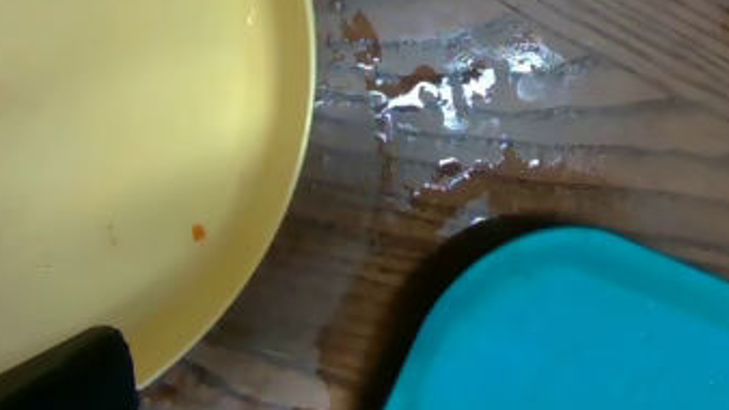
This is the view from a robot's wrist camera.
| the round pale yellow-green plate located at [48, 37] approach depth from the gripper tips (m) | 0.092 |
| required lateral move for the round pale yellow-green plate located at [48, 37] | left |
